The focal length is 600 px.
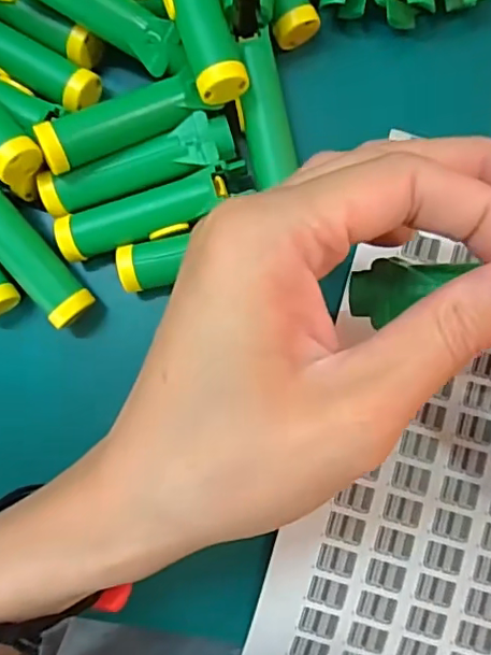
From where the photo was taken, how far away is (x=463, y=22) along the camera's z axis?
0.249m

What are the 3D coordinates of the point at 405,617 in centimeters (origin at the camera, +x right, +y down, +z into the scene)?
(6.3, 11.4, 23.8)

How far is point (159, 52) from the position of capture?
0.238 meters

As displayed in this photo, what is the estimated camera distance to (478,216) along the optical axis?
0.147 metres

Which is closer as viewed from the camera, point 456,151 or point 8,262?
point 456,151

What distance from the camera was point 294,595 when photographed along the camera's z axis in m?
0.240

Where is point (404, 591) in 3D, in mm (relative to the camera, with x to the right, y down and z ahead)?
(63, 103, 238)

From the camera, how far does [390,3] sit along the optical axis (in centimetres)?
23.9

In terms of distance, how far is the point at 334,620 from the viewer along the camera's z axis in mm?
240

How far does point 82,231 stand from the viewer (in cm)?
24.1

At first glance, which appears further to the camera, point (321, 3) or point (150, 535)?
point (321, 3)

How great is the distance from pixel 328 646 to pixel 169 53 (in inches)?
9.70

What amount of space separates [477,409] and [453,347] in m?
0.018

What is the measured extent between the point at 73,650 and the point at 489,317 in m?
0.362

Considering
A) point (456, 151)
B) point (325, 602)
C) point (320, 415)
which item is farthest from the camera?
point (325, 602)

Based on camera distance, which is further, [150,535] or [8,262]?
[8,262]

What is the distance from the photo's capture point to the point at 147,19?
0.769 ft

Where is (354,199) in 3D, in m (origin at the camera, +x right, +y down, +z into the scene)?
(0.025, -0.029, 0.137)

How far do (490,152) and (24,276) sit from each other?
17.7 cm

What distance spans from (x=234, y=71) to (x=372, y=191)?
11.2 cm

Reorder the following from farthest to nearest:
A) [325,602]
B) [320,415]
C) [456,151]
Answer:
[325,602]
[456,151]
[320,415]

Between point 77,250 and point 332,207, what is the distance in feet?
0.455

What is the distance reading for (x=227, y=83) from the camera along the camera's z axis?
0.736 feet
